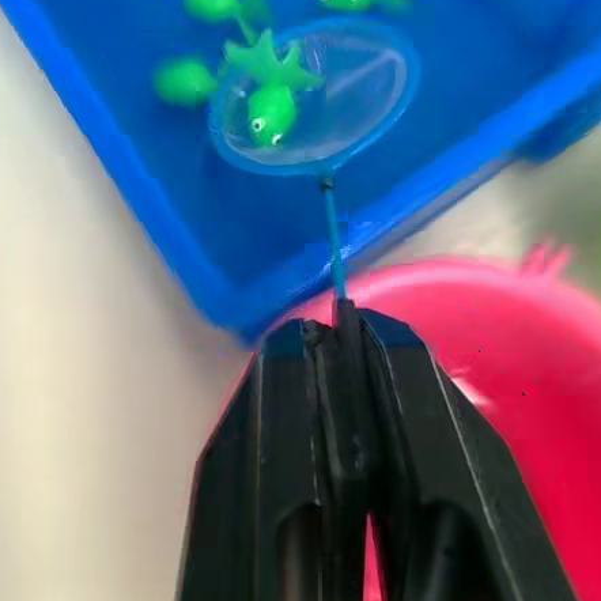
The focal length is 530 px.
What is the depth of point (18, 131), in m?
0.25
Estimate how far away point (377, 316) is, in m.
0.09
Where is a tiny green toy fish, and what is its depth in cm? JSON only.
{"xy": [212, 2], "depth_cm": 23.7}
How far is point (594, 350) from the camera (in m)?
0.14
